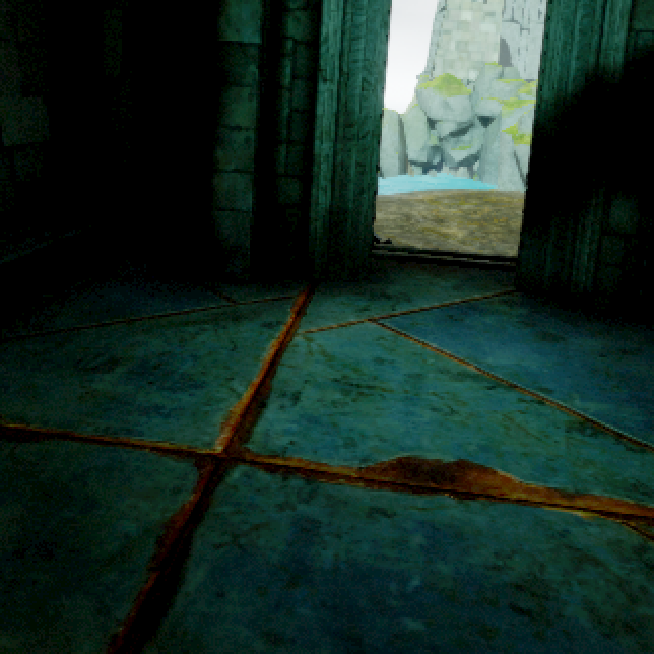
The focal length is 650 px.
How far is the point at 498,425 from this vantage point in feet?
11.5

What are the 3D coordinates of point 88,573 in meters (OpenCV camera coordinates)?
(-0.80, 0.79, 2.36)

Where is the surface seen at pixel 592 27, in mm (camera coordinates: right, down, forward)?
(2043, -2301, 4678)

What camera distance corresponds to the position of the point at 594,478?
3.12 metres

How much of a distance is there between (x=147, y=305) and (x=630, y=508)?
3310mm

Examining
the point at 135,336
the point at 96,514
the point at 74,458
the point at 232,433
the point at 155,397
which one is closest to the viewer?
the point at 96,514

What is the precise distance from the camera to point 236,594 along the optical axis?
234cm

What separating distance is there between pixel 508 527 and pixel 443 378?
1315 millimetres

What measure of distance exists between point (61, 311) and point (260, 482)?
7.90 feet

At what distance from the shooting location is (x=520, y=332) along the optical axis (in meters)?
4.81

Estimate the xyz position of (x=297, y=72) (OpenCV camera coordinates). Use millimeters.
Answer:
(-244, -2087, 5022)

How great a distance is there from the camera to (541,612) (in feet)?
7.74

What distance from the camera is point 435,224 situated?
1328cm

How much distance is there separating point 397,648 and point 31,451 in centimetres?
176

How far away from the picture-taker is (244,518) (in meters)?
2.68

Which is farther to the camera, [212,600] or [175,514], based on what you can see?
[175,514]

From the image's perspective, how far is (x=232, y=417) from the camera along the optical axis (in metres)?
3.38

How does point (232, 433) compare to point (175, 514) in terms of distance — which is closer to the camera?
point (175, 514)

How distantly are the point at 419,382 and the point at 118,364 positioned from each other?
1.74 m

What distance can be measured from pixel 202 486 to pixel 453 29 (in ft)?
193

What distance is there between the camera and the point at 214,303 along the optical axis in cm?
493

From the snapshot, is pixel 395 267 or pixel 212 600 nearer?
pixel 212 600

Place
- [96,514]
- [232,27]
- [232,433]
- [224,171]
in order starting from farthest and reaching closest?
[224,171] > [232,27] > [232,433] > [96,514]
